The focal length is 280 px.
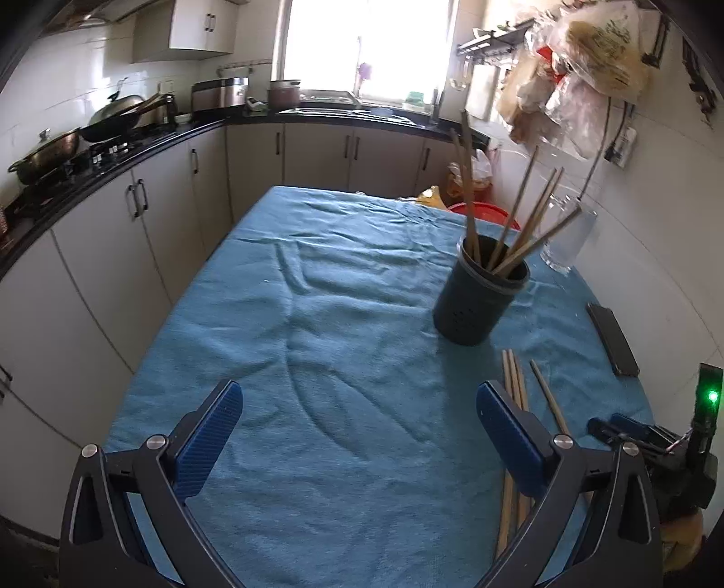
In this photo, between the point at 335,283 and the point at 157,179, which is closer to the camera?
the point at 335,283

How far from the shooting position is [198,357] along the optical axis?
0.232 metres

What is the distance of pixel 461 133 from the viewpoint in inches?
52.27

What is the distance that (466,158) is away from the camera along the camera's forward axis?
225 millimetres

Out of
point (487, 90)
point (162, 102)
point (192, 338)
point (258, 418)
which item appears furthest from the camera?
point (487, 90)

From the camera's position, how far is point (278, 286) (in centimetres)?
32.1

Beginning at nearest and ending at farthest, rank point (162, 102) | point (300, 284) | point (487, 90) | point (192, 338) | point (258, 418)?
point (258, 418) < point (192, 338) < point (300, 284) < point (162, 102) < point (487, 90)

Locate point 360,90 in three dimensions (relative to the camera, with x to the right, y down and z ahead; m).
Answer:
(0.004, -1.387, 1.445)

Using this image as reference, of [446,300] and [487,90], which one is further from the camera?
[487,90]

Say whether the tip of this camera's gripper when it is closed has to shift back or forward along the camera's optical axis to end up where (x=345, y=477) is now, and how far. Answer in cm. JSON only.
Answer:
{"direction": "forward", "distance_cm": 5.0}

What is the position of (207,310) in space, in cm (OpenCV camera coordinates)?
(-17.0, 1.0, 27.6)

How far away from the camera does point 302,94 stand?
1556 mm

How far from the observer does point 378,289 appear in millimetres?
343

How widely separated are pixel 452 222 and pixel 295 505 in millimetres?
536

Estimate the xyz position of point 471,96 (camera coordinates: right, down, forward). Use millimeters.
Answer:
(682, -1258, 1266)

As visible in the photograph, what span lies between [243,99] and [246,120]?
20.8 centimetres

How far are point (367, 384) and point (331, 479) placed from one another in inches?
3.70

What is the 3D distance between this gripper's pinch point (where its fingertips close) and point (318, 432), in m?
0.108

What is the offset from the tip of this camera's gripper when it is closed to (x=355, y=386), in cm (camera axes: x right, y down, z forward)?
(-0.4, 4.2, 11.2)

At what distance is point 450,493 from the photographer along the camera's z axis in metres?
0.176

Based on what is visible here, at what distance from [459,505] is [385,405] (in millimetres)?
113

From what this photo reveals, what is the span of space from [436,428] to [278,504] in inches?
5.75

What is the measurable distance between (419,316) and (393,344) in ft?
0.186

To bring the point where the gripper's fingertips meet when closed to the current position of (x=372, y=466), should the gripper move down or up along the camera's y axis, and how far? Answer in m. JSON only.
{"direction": "down", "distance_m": 0.094}

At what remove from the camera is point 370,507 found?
0.164m

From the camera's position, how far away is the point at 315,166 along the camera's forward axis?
1360 mm
